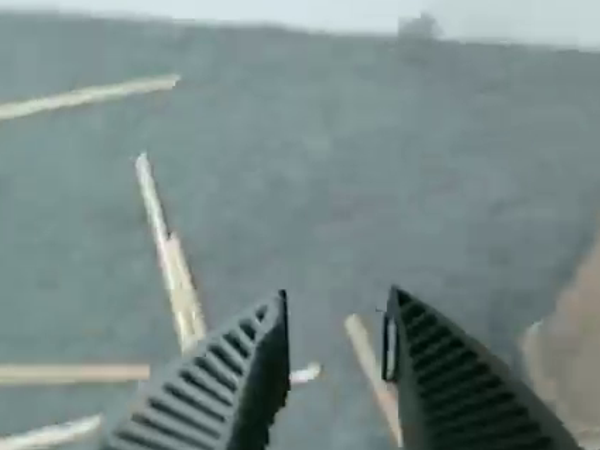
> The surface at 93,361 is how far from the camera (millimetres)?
About 350 mm.
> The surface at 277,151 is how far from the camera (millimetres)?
About 422 mm.
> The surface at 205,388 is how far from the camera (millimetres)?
About 101 mm.
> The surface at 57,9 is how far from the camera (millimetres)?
About 564 mm.
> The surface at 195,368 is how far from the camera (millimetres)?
About 105 mm.
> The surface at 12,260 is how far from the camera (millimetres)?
About 385 mm.
